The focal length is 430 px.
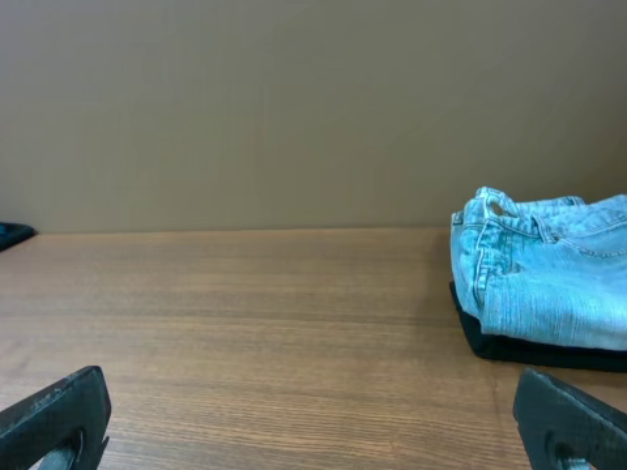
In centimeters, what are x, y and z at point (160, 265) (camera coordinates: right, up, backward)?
(-21.3, -4.3, -59.0)

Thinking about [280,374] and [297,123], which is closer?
[280,374]

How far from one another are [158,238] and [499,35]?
558 mm

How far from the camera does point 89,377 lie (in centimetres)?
8.7

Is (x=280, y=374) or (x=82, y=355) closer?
(x=280, y=374)

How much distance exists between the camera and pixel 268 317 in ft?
1.483

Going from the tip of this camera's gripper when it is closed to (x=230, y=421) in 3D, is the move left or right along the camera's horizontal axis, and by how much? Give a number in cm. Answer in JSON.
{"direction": "left", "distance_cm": 6.6}

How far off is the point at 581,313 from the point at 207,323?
0.346 m

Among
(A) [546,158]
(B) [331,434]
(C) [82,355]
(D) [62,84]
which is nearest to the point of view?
(B) [331,434]

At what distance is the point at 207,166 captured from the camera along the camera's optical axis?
0.632 meters

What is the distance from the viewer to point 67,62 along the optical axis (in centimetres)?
59.0

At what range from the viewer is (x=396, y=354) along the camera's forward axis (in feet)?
1.246

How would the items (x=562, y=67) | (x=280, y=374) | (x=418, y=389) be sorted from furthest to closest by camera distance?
(x=562, y=67)
(x=280, y=374)
(x=418, y=389)

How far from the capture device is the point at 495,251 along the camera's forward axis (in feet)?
1.258

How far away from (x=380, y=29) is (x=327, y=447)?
44.7 cm

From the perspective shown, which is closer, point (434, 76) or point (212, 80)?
point (434, 76)

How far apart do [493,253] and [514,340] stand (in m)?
0.079

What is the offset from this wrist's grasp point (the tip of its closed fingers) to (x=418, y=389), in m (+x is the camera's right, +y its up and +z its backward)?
(0.083, -0.090, -0.244)

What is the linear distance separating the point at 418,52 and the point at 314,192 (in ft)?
0.763

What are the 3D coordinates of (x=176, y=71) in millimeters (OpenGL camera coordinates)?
(-183, 220, -569)

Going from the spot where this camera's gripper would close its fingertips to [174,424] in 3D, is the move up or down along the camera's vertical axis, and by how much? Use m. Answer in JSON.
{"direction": "down", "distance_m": 0.115}

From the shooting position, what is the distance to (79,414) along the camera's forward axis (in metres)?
0.083

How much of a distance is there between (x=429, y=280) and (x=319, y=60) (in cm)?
30.1

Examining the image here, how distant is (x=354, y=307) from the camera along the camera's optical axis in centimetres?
45.2

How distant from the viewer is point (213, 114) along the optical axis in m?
0.589

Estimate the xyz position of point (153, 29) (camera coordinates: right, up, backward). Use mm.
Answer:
(-207, 266, -547)

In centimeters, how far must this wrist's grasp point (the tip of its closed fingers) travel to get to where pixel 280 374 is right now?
29.4
